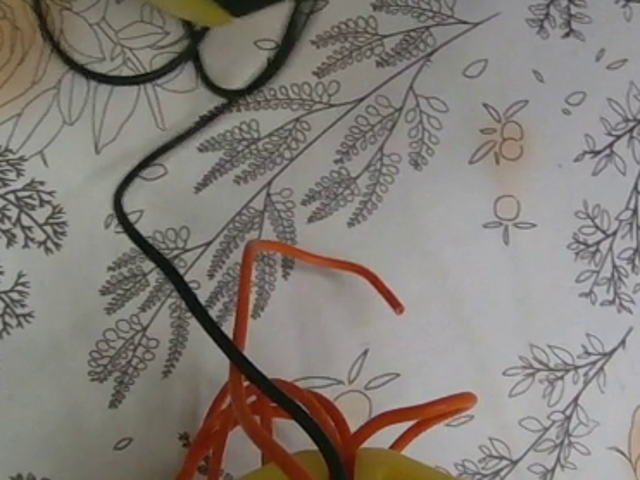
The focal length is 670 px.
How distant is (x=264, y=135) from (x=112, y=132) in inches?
1.13

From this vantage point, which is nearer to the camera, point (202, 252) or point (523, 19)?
point (202, 252)

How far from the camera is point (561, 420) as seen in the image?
0.432ft

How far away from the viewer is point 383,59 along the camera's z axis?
13.9 centimetres

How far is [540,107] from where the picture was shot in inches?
5.65

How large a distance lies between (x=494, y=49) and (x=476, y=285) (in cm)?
5.2

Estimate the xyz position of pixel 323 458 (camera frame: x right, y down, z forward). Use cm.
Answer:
(0.0, 2.7, 8.5)

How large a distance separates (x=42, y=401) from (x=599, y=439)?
0.346ft

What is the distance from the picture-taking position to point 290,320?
126 millimetres

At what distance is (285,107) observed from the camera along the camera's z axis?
0.133 metres

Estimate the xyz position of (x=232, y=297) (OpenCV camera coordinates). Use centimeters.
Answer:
(-1.6, 1.1, 12.5)

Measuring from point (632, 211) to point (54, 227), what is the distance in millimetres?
117

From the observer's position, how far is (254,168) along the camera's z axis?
130mm

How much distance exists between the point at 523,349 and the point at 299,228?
0.166ft

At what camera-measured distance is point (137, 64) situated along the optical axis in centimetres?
13.0

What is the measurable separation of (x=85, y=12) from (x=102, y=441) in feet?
0.263

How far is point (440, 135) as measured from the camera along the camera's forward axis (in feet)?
0.454

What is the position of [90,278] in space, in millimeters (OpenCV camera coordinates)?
(-41, 7, 121)

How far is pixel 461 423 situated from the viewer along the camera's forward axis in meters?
0.128

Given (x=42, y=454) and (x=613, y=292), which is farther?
(x=613, y=292)
